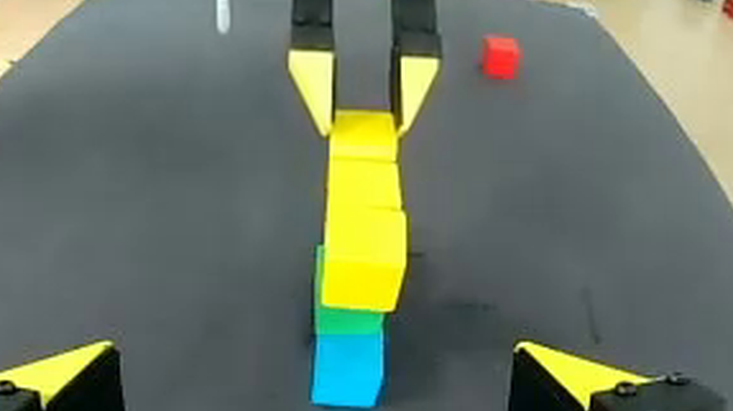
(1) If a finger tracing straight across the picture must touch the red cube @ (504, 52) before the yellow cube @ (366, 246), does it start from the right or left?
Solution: right
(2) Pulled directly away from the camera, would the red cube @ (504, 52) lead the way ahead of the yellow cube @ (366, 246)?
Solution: yes
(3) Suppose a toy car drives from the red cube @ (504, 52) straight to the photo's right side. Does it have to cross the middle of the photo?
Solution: no
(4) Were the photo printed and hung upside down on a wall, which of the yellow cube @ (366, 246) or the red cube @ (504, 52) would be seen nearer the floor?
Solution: the red cube
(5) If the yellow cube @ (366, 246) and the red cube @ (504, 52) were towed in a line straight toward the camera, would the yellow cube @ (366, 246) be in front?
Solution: yes
